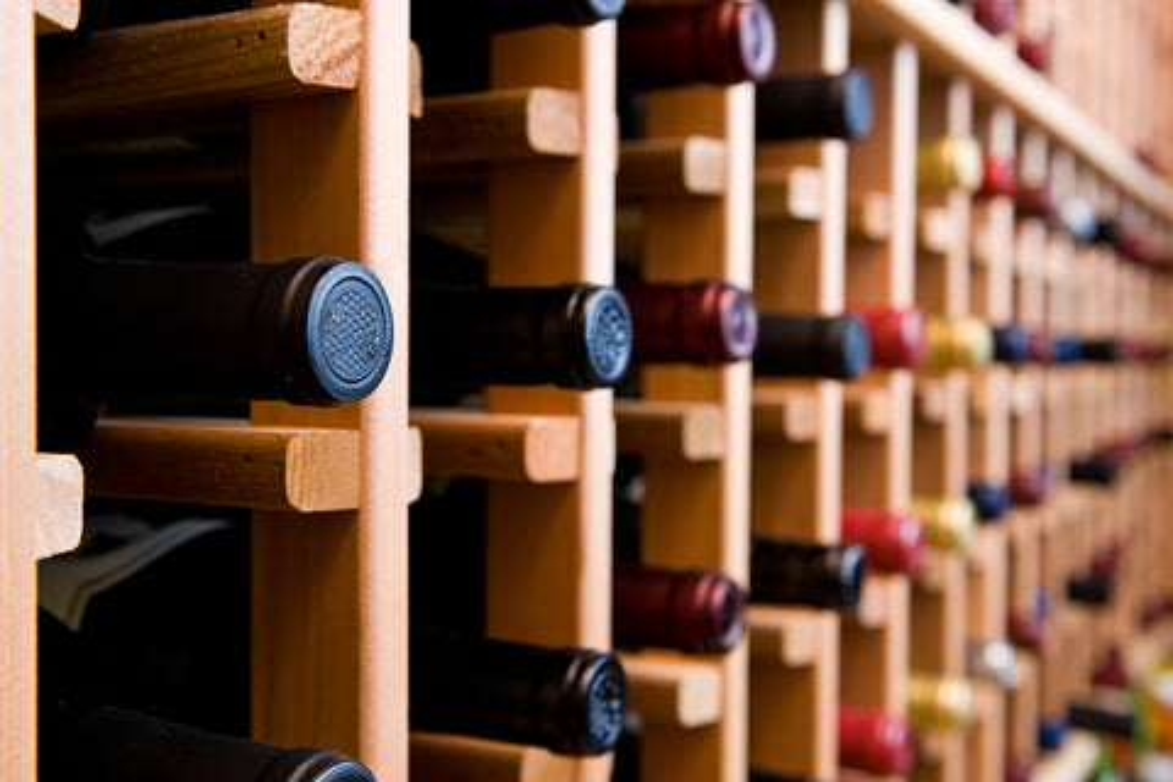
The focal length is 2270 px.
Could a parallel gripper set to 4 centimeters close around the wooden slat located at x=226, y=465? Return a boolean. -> true
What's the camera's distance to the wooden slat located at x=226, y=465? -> approximately 55.8 centimeters
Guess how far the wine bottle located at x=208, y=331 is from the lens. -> approximately 51.6 centimeters
